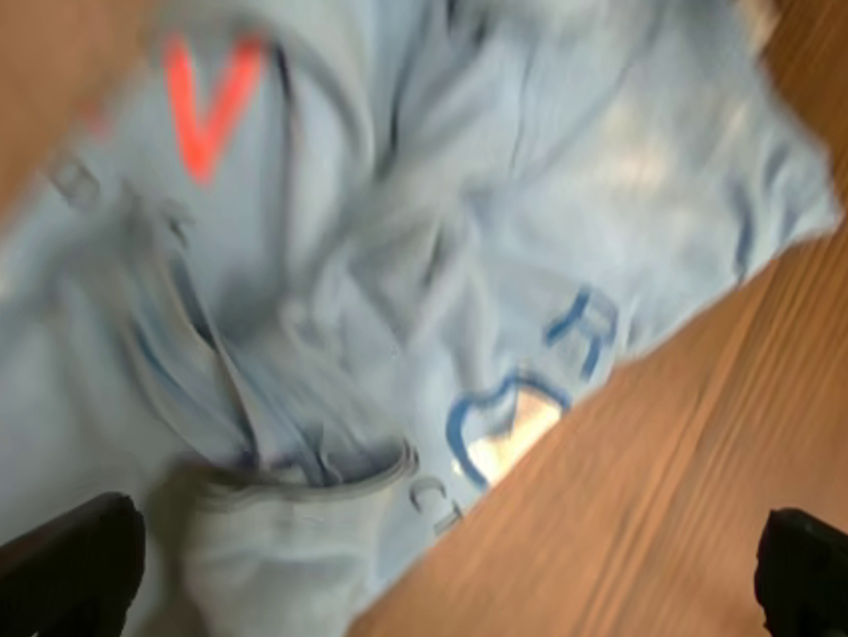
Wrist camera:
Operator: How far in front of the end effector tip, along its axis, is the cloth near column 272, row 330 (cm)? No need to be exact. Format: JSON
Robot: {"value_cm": 13}
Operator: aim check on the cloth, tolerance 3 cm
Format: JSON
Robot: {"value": false}
